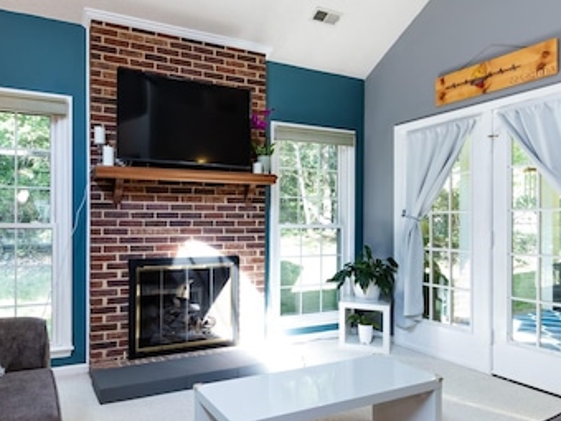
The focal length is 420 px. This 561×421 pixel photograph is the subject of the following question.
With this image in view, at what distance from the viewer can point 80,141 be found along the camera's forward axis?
2950mm

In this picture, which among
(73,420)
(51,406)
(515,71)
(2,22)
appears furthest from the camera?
(515,71)

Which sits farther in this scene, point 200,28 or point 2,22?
point 200,28

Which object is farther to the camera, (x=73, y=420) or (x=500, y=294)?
(x=500, y=294)

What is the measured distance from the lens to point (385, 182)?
13.9ft

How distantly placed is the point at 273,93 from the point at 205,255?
161 cm

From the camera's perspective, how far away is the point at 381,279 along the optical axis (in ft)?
12.8

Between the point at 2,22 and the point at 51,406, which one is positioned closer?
the point at 51,406

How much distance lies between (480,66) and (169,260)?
279 centimetres

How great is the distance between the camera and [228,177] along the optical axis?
3.31 meters

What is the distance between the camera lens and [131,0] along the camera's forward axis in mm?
2937

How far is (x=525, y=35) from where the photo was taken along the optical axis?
10.7 ft

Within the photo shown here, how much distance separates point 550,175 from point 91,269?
10.5ft

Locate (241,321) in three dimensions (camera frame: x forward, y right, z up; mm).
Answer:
(3520, -360, -938)

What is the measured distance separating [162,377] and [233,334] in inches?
35.3

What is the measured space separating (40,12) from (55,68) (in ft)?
1.29

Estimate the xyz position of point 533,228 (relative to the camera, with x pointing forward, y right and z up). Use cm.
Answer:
(323, 170, -13)

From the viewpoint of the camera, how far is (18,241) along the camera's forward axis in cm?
277

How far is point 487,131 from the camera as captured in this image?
3468 millimetres

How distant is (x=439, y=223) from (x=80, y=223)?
9.68 ft

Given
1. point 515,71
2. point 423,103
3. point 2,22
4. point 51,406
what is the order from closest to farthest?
point 51,406 < point 2,22 < point 515,71 < point 423,103

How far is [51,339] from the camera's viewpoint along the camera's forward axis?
281 centimetres

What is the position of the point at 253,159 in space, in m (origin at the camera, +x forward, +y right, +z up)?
(3.64, -0.27, 0.44)
